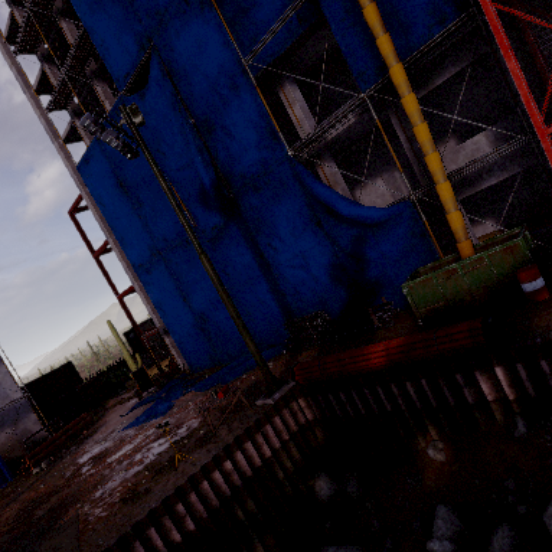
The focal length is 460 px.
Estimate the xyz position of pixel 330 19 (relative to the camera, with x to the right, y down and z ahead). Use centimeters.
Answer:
(182, -869, 1729)

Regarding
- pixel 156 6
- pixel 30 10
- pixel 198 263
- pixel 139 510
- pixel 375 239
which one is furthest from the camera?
pixel 30 10

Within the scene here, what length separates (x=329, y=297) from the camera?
21607 millimetres

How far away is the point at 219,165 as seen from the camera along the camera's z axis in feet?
75.4

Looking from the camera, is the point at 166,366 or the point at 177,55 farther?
the point at 166,366

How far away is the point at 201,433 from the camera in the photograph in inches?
651

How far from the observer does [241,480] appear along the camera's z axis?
13.7 meters

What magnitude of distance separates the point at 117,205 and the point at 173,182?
672 cm

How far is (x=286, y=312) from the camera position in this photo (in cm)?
2370

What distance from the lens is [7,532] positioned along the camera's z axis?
1671cm

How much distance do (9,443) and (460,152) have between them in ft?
105

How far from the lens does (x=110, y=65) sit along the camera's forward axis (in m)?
25.4

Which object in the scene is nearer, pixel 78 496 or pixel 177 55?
pixel 78 496

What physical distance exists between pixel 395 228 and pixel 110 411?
26.2 meters

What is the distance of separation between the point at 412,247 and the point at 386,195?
7239 mm

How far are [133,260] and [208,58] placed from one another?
14620 millimetres

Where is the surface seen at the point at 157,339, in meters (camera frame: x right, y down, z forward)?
(-12.40, 6.75, 47.06)

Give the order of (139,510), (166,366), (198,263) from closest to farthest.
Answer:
(139,510) → (198,263) → (166,366)

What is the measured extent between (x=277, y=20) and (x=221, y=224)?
9.02 metres

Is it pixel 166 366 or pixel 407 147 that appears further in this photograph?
pixel 166 366

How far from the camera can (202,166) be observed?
2313 centimetres

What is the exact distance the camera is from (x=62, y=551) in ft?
38.6

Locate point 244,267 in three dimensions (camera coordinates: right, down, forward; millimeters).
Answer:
(-1717, -343, 24480)
